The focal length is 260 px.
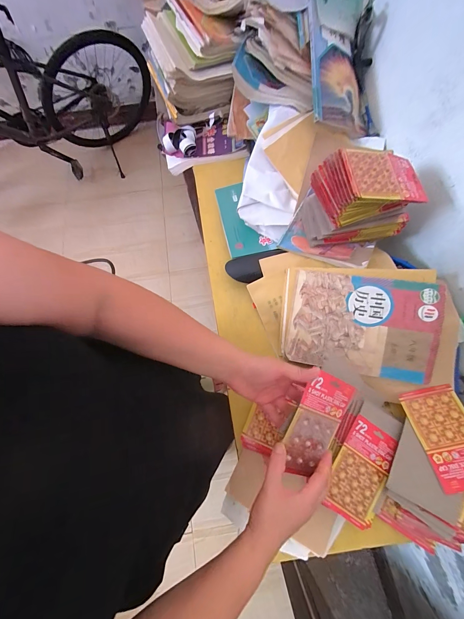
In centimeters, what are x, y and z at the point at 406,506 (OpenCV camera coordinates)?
(28.4, 32.1, 43.1)

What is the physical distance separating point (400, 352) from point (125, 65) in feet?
6.752

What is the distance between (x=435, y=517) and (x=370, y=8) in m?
0.985

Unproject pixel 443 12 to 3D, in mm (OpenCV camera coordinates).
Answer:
(378, -531, 474)

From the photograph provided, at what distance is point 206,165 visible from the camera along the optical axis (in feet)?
2.488

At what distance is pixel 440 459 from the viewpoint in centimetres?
42.5

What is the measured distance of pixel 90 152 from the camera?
5.900ft

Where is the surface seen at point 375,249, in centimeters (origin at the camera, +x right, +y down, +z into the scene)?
(30.0, -12.5, 55.4)

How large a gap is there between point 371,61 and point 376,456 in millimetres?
879

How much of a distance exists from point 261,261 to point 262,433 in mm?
347

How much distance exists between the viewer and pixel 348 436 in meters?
0.450

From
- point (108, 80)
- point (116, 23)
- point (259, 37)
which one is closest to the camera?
point (259, 37)

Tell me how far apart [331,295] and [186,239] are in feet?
3.955

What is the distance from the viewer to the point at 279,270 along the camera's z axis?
0.564 m

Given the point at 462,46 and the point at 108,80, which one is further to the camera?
the point at 108,80

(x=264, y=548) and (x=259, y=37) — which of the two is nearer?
(x=264, y=548)

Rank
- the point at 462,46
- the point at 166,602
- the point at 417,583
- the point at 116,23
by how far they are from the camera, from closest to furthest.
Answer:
the point at 166,602 → the point at 462,46 → the point at 417,583 → the point at 116,23

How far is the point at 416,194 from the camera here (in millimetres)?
448

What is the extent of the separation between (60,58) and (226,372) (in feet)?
6.096

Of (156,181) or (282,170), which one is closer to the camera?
(282,170)

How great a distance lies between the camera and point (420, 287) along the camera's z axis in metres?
0.479

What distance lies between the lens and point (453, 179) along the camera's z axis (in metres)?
0.477

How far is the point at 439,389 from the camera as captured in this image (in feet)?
1.570
